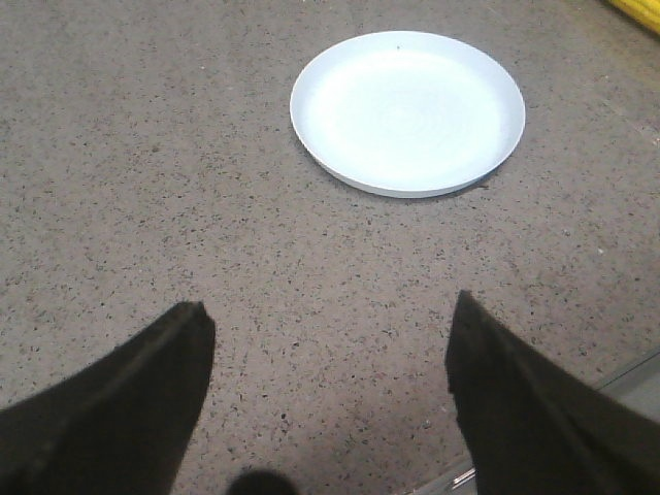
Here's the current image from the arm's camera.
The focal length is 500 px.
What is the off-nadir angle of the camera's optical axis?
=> Roughly 33 degrees
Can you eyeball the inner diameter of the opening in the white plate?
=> Roughly 17 centimetres
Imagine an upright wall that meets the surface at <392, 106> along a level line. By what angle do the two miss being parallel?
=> Roughly 89 degrees
